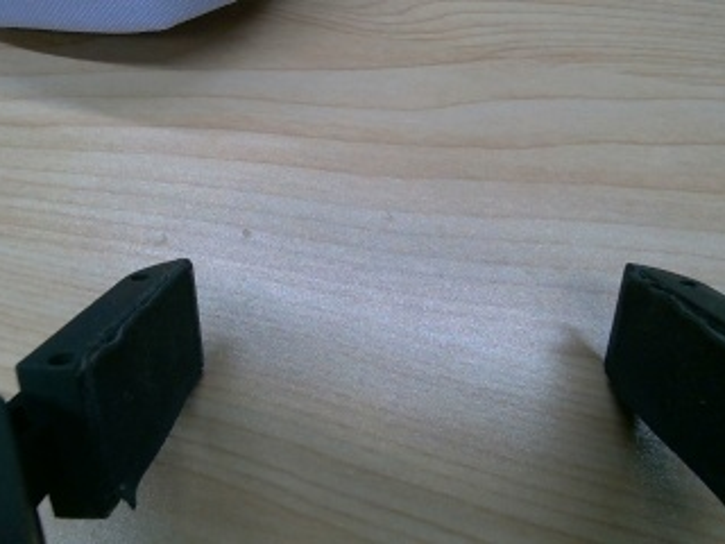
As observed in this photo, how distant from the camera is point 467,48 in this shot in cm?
14.2

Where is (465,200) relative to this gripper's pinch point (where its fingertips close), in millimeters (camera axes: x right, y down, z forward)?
(16, -24, 6)

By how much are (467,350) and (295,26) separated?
108 mm

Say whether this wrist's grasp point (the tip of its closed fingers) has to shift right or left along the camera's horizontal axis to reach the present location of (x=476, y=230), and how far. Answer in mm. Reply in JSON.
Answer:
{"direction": "right", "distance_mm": 18}

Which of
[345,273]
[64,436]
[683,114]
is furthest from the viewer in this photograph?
[683,114]

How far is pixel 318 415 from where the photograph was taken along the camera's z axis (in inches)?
3.76

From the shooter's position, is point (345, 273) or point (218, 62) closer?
point (345, 273)

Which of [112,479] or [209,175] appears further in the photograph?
[209,175]

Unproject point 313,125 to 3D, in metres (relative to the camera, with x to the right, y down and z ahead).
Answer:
(-0.013, -0.038, 0.129)

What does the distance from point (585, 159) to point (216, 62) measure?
0.104 metres

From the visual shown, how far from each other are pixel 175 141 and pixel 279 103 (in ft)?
0.095

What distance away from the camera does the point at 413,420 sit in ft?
0.313

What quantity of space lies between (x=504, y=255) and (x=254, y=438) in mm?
66

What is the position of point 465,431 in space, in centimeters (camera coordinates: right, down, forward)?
(2.0, 3.1, 9.4)

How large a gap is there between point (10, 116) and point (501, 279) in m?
0.134

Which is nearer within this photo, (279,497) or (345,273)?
(279,497)

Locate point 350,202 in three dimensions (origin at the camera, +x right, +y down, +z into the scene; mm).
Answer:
(-3, -17, 118)

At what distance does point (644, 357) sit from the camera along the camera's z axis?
80mm

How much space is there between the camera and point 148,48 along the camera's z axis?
0.466 ft

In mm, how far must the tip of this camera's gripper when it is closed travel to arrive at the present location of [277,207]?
36

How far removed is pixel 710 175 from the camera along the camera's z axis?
0.122 metres

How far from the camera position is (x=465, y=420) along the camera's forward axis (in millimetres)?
95

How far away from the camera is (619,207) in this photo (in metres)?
0.118

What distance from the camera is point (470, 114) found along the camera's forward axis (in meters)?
0.131

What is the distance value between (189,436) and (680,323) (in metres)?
0.086

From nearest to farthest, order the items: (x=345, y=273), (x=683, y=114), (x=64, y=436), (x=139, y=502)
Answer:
(x=64, y=436) < (x=139, y=502) < (x=345, y=273) < (x=683, y=114)

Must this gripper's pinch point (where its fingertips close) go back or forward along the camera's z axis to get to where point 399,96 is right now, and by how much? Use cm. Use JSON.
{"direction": "forward", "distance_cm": 2.1}
